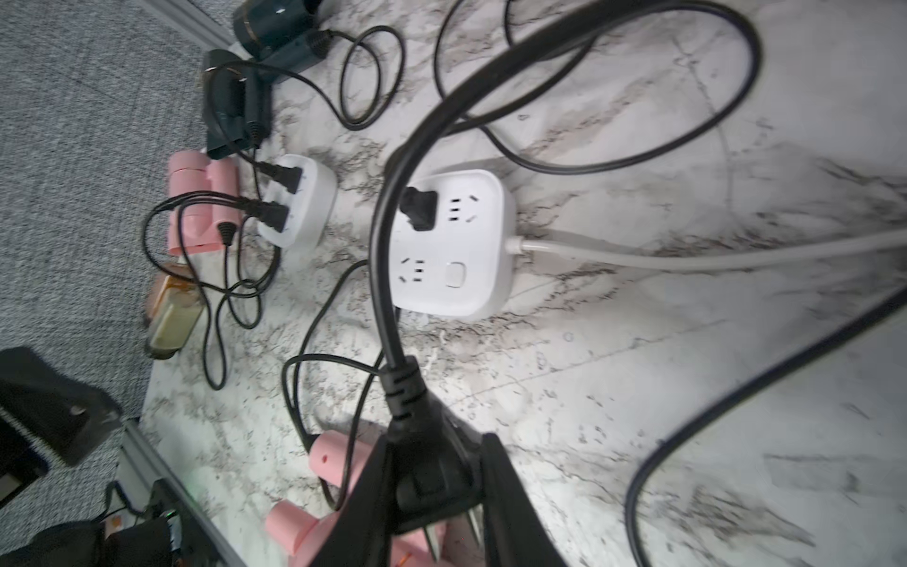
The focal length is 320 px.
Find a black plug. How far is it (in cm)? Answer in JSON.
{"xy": [417, 201], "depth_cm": 21.8}
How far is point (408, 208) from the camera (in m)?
0.219
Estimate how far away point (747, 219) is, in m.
0.161
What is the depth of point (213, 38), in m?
0.685
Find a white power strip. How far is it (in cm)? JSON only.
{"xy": [451, 262], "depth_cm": 22.0}
